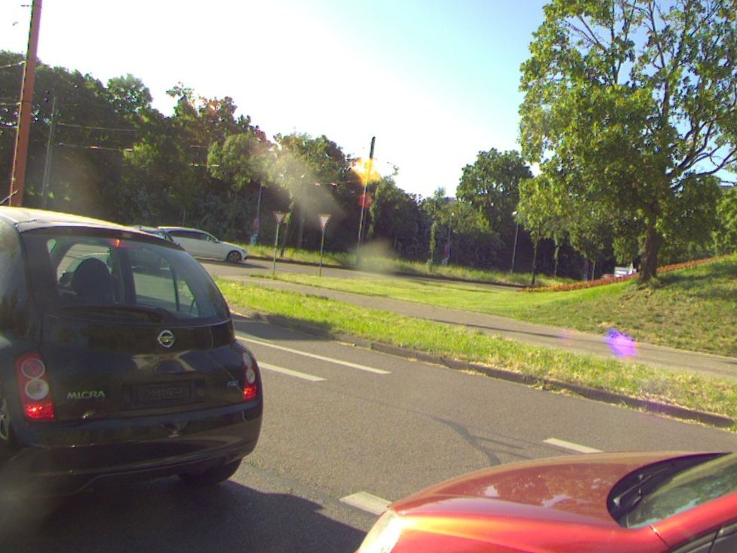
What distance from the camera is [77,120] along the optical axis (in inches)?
2621

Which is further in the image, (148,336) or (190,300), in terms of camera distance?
(190,300)

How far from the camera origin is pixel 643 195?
21.5 m

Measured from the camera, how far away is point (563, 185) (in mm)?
19883

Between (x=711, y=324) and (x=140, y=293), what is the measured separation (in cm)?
1740

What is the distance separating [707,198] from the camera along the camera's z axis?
1945cm

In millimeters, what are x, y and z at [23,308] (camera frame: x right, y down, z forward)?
(-1591, 144, 3710)

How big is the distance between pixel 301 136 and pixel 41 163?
3046cm

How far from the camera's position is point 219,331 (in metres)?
4.38

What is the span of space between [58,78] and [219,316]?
71.3 meters

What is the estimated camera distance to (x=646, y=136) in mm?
20876

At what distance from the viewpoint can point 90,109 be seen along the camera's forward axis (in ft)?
221

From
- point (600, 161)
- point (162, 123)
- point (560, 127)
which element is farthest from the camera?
point (162, 123)

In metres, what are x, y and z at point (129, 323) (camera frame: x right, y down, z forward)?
(-1.19, 0.23, 3.96)

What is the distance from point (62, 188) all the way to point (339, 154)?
25.6 meters

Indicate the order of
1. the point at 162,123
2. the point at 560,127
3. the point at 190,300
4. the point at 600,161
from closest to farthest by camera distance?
the point at 190,300, the point at 560,127, the point at 600,161, the point at 162,123

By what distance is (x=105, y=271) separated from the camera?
4.71 metres

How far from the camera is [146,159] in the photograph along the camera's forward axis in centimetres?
7960

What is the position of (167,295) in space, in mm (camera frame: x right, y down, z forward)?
(-1075, 98, 4216)

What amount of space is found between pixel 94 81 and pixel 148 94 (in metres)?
5.12

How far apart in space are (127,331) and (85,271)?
1.13 meters

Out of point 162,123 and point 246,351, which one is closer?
point 246,351
